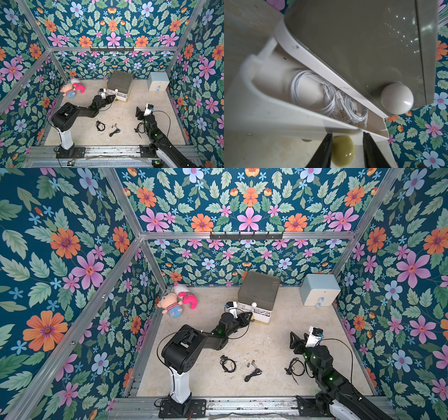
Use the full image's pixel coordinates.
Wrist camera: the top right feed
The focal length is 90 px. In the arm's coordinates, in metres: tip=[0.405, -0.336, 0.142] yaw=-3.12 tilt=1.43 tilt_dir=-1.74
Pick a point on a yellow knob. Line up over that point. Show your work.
Yellow knob: pixel (343, 151)
Where the gripper would land: (284, 159)
Offset right in the image ≈ -0.009 m (as if seen from straight overhead; perspective puts the point's pixel right of the landing spot)
Offset up in the image ≈ -0.014 m (as if seen from straight overhead; perspective puts the point's pixel above the landing spot)
Image right, in the arm's axes = (cos(yaw), sin(yaw)) = (cos(-3.12), sin(-3.12)) = (-1.000, -0.022)
Image up, in the arm's axes = (-sin(yaw), cos(yaw)) = (0.022, -1.000)
Move = offset right × image right + offset up × image up = -0.009 × (-1.000, -0.022) + (-0.014) × (0.022, -1.000) = (0.009, 0.014) m
New position = tip + move = (0.405, -0.336) + (0.009, 0.014) = (0.414, -0.322) m
Length of the move = √(0.009² + 0.014²) = 0.017 m
Already lined up (within 0.02 m)? 0.017 < 0.02, so yes
